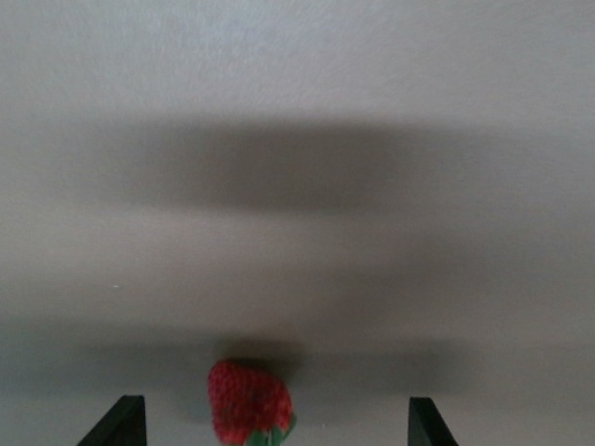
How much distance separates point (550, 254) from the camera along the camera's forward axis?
168 mm

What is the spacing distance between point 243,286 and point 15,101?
97 mm

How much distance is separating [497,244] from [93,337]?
15.9 centimetres

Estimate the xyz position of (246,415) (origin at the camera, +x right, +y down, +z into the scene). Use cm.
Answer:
(-1.9, 7.1, 16.2)

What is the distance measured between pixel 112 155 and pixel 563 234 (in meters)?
0.166

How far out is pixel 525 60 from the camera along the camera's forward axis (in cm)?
14.8

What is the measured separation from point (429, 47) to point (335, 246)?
2.91 inches

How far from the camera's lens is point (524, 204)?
16.2cm

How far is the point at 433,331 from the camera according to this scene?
0.578 feet

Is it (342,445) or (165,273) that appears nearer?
(165,273)

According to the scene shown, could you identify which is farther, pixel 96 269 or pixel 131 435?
pixel 96 269

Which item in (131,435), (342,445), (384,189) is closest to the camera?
(131,435)

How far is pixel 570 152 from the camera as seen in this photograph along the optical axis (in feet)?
0.515

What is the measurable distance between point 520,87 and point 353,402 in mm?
137

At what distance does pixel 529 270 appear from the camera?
0.170 m

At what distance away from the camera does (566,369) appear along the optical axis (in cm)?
18.4

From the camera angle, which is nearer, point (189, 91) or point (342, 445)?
point (189, 91)

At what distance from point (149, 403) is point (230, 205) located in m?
0.092

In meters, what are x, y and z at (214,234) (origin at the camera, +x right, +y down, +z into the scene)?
(-0.030, 0.004, 0.161)

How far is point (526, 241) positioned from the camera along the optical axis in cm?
16.6

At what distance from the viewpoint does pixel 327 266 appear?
16.7 centimetres

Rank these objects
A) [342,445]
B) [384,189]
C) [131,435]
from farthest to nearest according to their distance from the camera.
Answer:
[342,445] → [384,189] → [131,435]

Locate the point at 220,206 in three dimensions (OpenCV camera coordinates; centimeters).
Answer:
(-2.7, -0.6, 15.8)
